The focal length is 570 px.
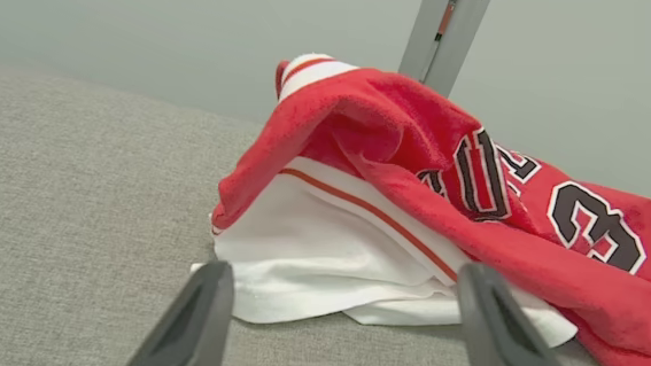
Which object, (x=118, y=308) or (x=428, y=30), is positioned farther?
(x=428, y=30)

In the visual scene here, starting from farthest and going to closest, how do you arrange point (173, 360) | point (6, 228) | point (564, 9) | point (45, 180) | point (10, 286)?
1. point (564, 9)
2. point (45, 180)
3. point (6, 228)
4. point (10, 286)
5. point (173, 360)

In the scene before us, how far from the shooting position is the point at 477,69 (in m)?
0.743

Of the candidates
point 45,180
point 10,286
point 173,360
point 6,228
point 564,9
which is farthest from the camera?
point 564,9

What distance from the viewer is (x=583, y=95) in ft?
2.520

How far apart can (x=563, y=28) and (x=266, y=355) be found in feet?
2.121

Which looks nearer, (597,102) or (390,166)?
(390,166)

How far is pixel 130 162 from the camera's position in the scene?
1.097 ft

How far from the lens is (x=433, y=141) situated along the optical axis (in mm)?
273

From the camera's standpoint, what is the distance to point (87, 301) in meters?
0.231

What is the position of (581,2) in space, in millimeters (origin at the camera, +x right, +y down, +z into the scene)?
(315, -220, 710)

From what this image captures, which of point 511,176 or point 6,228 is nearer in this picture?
point 6,228

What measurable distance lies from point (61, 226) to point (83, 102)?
157 millimetres

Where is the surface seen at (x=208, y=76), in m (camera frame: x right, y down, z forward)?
(-0.145, -0.132, 0.720)

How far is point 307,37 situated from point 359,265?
49.8 cm

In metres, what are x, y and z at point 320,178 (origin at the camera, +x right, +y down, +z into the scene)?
(-0.002, -0.002, 0.264)

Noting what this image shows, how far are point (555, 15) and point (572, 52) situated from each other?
0.183 feet

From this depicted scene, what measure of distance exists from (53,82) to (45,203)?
17.8 centimetres

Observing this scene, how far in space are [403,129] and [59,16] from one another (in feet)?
1.898

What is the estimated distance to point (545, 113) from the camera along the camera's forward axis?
0.776 m

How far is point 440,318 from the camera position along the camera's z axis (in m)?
0.263

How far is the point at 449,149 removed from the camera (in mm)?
279

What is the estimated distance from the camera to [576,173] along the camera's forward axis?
0.825 metres
